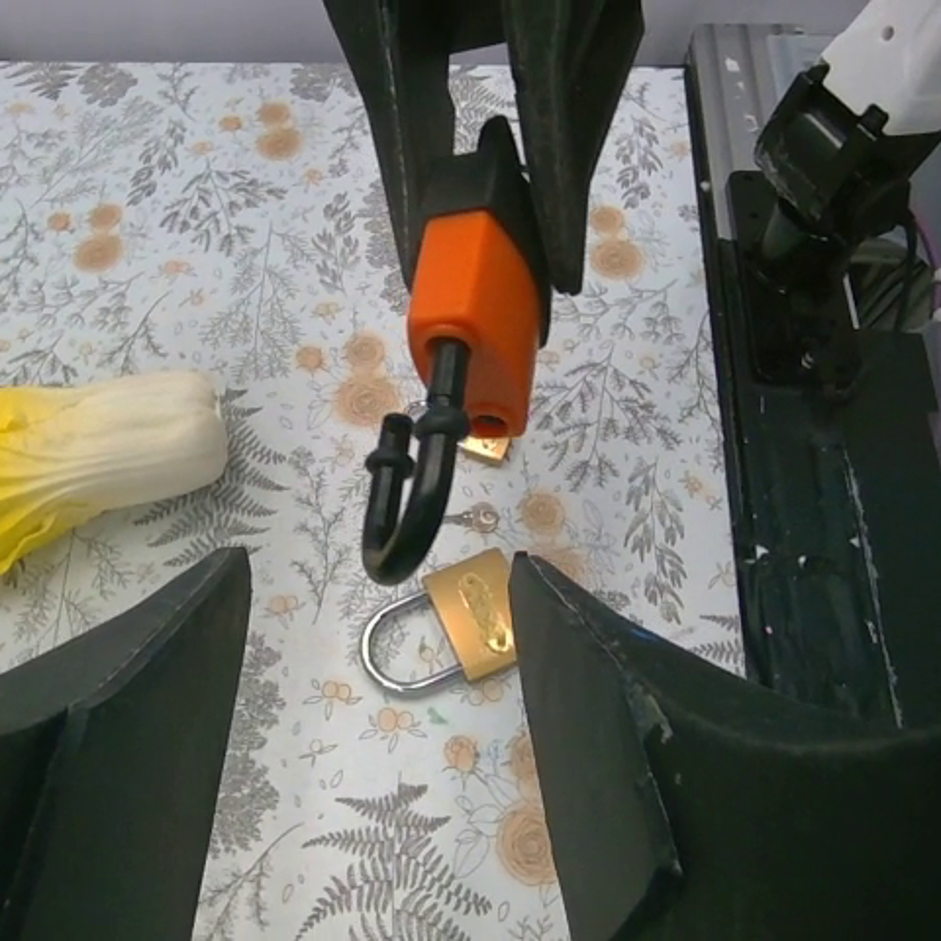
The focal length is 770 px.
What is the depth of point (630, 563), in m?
0.460
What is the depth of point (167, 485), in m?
0.461
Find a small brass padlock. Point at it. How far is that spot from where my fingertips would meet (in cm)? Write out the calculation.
Where the fingertips would meet: at (379, 570), depth ≈ 14.9 cm
Small brass padlock: at (465, 593), depth ≈ 44.1 cm
Forward = object depth − fingertip depth = 44.1 − 14.9 = 29.2 cm
Right of the fingertips ≈ 4.7 cm
Down from the fingertips ≈ 4.8 cm
Straight-line distance = √(forward² + right² + down²) = √(29.2² + 4.7² + 4.8²) = 30.0 cm
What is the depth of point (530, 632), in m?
0.131
